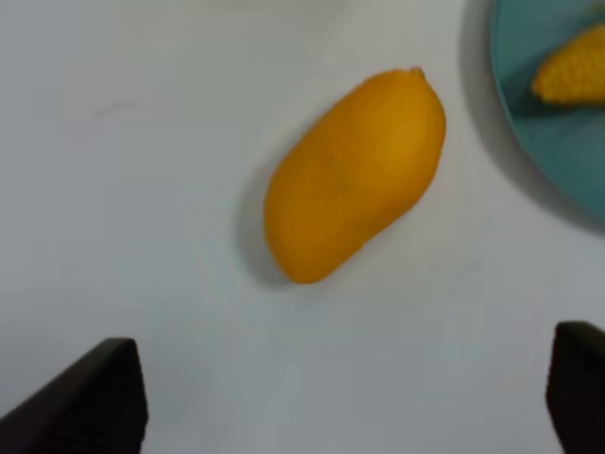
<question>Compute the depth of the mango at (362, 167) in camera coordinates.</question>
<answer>0.288 m</answer>
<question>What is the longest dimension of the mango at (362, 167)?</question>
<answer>0.118 m</answer>
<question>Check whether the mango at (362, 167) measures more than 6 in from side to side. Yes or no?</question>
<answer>No</answer>
